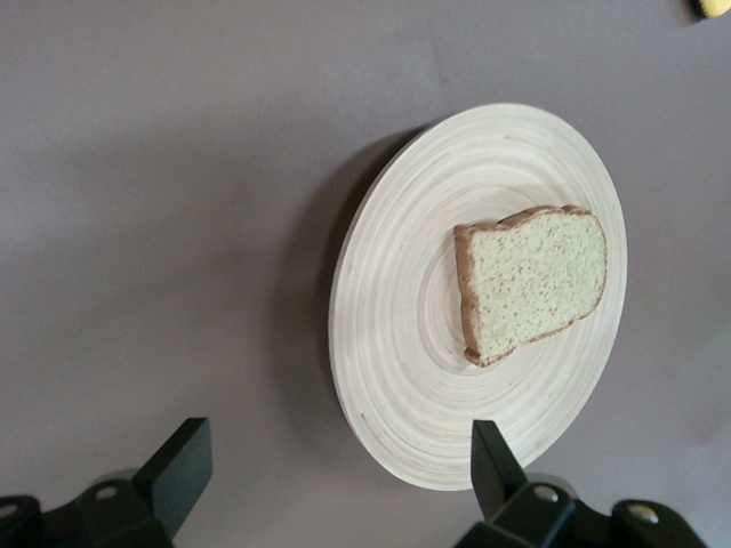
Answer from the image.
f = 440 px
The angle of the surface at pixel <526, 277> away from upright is 83°.
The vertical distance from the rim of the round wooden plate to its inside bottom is 0.030 m.
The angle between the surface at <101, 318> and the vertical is 90°.
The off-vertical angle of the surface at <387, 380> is 70°.
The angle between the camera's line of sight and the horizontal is 60°.
